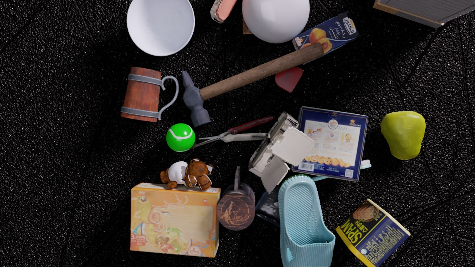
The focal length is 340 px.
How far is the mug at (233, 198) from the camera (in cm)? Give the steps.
Edges: (239, 166), (232, 230)
Real size ≈ 14.2 cm
Size in the image = √((239 - 232)² + (230 - 166)²) = 64 px
Depth = focal length · real size / size in the image = 340 · 14.2 / 64 = 75.4 cm
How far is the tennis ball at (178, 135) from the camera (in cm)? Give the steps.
Edges: (165, 137), (195, 137)
Real size ≈ 6.7 cm
Size in the image = 195 - 165 = 30 px
Depth = focal length · real size / size in the image = 340 · 6.7 / 30 = 75.9 cm
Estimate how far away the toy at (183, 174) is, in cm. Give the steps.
Edges: (160, 172), (211, 174)
Real size ≈ 11.6 cm
Size in the image = √((211 - 160)² + (174 - 172)²) = 51 px
Depth = focal length · real size / size in the image = 340 · 11.6 / 51 = 77.3 cm
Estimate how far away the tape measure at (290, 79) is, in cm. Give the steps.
Edges: (298, 67), (284, 90)
Real size ≈ 6.1 cm
Size in the image = √((298 - 284)² + (90 - 67)²) = 27 px
Depth = focal length · real size / size in the image = 340 · 6.1 / 27 = 76.8 cm
